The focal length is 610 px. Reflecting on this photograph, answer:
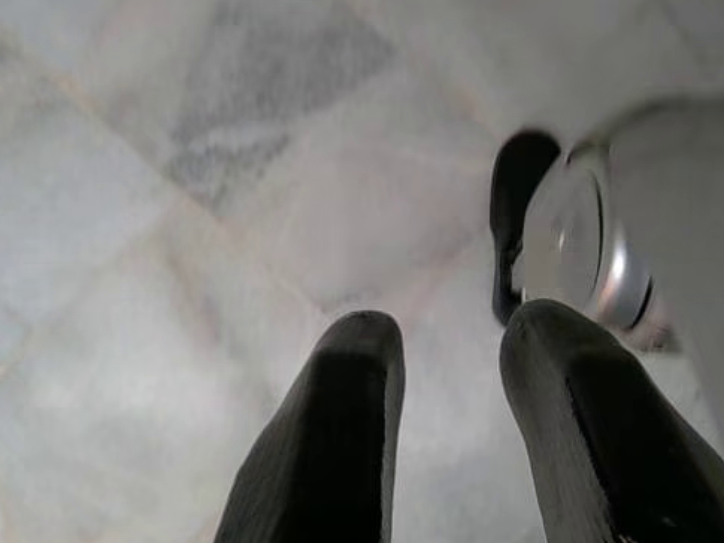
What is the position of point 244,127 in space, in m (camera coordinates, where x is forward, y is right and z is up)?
(0.623, -0.117, 0.145)

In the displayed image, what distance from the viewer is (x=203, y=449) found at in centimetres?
67.5

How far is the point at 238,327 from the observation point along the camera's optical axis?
25.68 inches

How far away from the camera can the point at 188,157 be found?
63.5 cm

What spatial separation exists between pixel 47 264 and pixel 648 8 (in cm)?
66.0

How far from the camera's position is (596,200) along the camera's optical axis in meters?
0.24

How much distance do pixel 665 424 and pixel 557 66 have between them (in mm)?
570

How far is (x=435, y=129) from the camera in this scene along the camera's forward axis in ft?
1.95

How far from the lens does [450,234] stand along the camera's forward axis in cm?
60.6

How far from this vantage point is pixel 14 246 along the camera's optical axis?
67.6 cm

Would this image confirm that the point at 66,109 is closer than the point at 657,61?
No

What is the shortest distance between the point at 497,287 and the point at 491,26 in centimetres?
25.1

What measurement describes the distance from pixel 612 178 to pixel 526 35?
0.39 m

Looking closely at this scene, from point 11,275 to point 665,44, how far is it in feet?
2.32

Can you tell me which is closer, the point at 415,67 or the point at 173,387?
the point at 415,67

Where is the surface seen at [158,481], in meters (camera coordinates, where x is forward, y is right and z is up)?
(0.688, -0.225, -0.234)

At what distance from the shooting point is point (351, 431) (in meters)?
0.06

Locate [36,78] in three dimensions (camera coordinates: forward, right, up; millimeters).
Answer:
(646, -329, 196)

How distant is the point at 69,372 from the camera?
0.69 m

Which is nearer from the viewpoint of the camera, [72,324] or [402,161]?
[402,161]

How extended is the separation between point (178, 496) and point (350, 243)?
0.34 m
